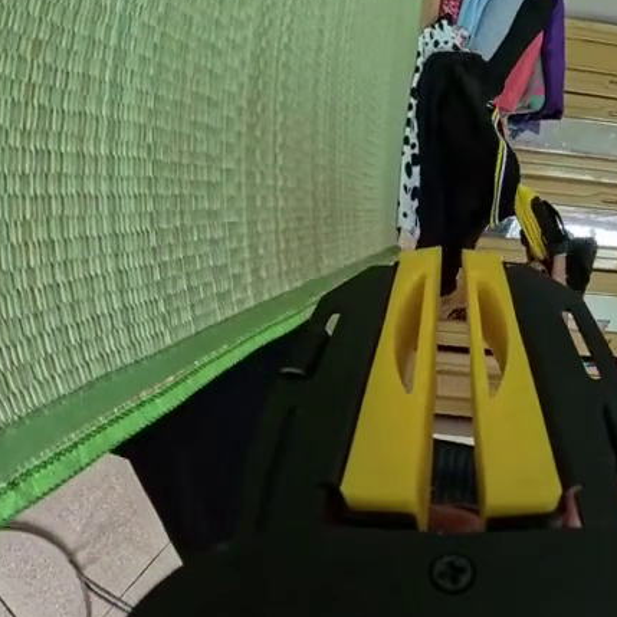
**Question:** Which one is more in the foreground, the spot at pixel (332, 212) or the spot at pixel (226, 220)? Reply in plain English.
**Answer:** Comparing how far the spot at pixel (332, 212) and the spot at pixel (226, 220) are from the camera, the nearer is the spot at pixel (226, 220).

**Question:** Farther one, the spot at pixel (380, 203) or the spot at pixel (217, 354)? Reply in plain English.
**Answer:** Between the spot at pixel (380, 203) and the spot at pixel (217, 354), the object deeper in the scene is the spot at pixel (380, 203).

**Question:** What's the camera depth reading for the spot at pixel (322, 275)? Reply in plain English.
**Answer:** The estimated depth of the spot at pixel (322, 275) from the camera is 521 millimeters.

**Question:** Which one is less deep in the scene, the spot at pixel (429, 81) or the spot at pixel (177, 36)? Reply in plain English.
**Answer:** When the spot at pixel (429, 81) and the spot at pixel (177, 36) are compared by distance to the camera, the closer is the spot at pixel (177, 36).

**Question:** What's the as-the-crow-flies distance from the spot at pixel (217, 354) to the spot at pixel (322, 275)? Reply in plain English.
**Answer:** As the crow flies, the spot at pixel (217, 354) to the spot at pixel (322, 275) is 218 millimeters.

**Question:** How far do you reckon the spot at pixel (429, 81) is from the spot at pixel (177, 36)? Reply in plain English.
**Answer:** distance from the spot at pixel (429, 81) to the spot at pixel (177, 36) is roughly 744 millimeters

